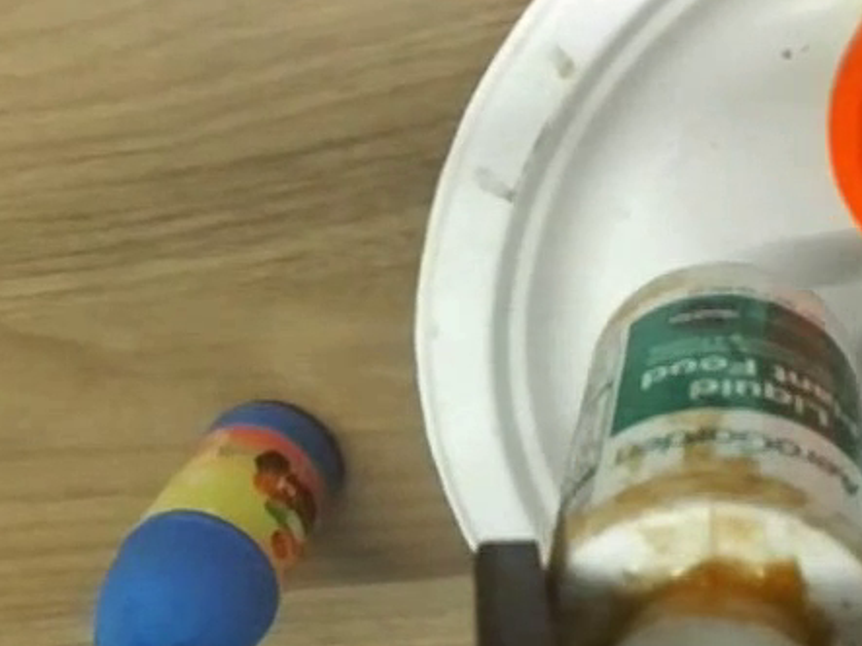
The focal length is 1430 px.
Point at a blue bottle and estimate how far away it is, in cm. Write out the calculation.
Position in the image: (187, 598)
Opposite edges: (110, 570), (258, 643)
Size in the image = √((258 - 110)² + (643 - 570)²) = 165 px
True size ≈ 3.1 cm
Depth = focal length × true size / size in the image = 1430 × 3.1 / 165 = 26.9 cm
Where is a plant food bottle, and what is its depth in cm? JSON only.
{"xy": [724, 611], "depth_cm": 15.2}
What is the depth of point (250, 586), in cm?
27.0
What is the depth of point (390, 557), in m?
0.33
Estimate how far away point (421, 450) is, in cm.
31.9
